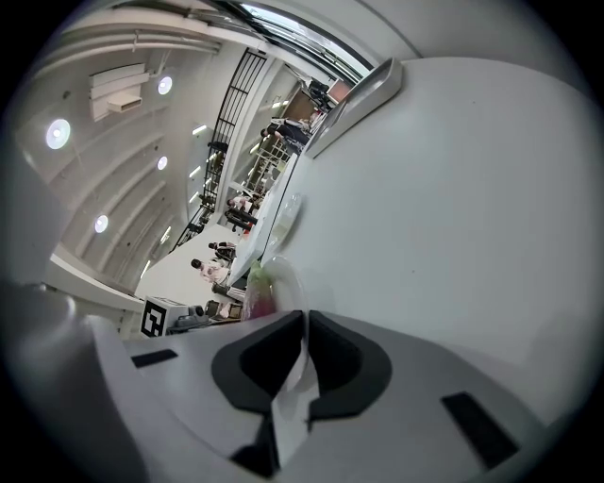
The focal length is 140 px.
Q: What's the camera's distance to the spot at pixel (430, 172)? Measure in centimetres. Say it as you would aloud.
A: eight centimetres
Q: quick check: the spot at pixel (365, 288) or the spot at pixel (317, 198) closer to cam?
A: the spot at pixel (365, 288)
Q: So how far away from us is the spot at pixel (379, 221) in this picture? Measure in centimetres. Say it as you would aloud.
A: eleven centimetres
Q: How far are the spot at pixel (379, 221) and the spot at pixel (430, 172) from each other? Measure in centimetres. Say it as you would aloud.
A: five centimetres
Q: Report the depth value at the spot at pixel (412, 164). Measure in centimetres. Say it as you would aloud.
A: nine centimetres
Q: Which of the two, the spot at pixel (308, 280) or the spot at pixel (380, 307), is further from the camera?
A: the spot at pixel (308, 280)
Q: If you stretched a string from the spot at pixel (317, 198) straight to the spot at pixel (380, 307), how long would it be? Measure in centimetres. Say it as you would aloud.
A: twenty centimetres
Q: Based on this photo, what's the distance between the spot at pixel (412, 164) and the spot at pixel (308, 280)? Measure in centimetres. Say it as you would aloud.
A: sixteen centimetres
